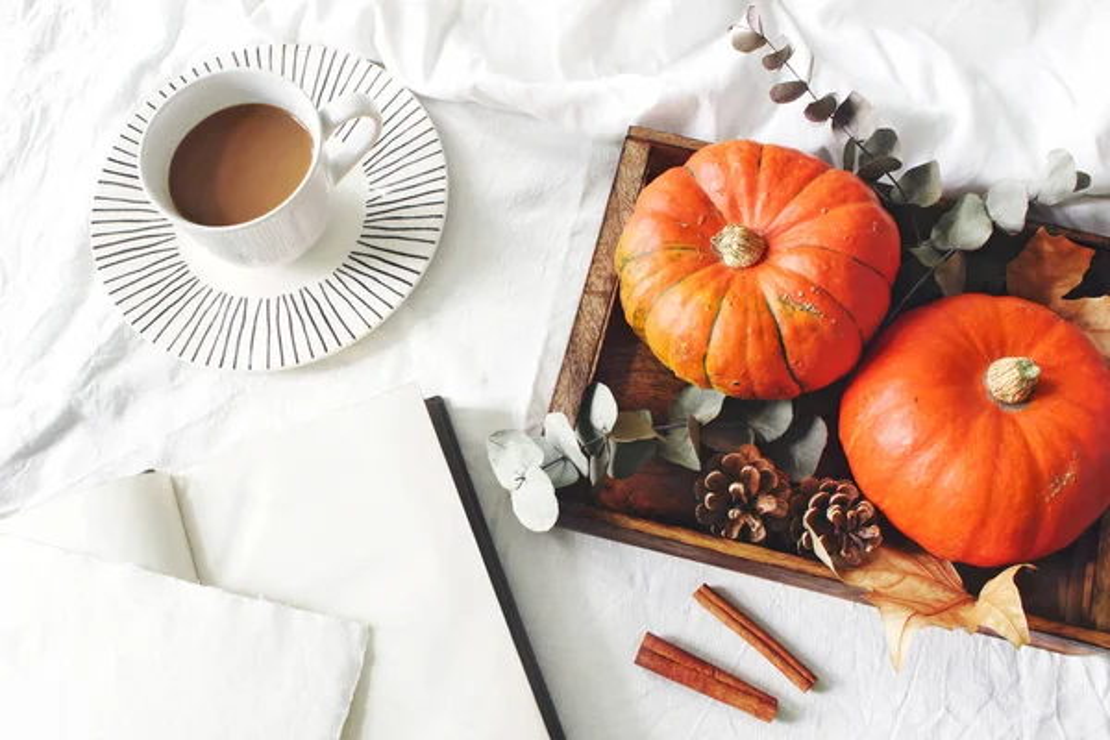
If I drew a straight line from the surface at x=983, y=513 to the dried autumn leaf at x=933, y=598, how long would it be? 0.053m.
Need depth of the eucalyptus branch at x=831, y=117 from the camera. 0.720m.
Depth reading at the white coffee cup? 0.701m.
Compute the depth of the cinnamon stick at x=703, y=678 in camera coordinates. 0.697m.
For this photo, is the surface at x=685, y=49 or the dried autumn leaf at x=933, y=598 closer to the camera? The dried autumn leaf at x=933, y=598.
